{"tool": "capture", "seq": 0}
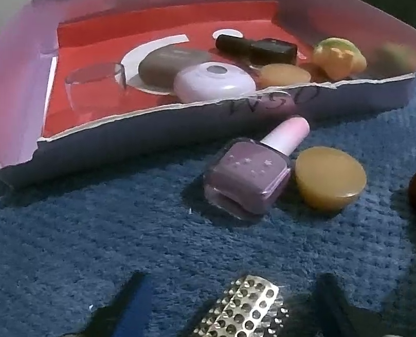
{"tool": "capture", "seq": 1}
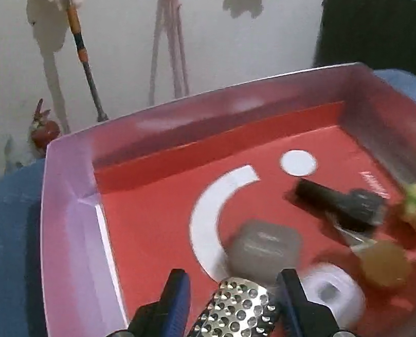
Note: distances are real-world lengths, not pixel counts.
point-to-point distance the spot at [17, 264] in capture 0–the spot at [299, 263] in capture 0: 5.2 inches
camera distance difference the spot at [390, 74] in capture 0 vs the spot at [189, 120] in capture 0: 3.6 inches
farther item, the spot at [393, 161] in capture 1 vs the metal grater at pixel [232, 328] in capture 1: The spot at [393, 161] in capture 1
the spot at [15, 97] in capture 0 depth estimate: 7.8 inches
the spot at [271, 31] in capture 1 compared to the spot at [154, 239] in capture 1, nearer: The spot at [154, 239] in capture 1
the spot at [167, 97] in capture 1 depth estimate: 55.4 inches
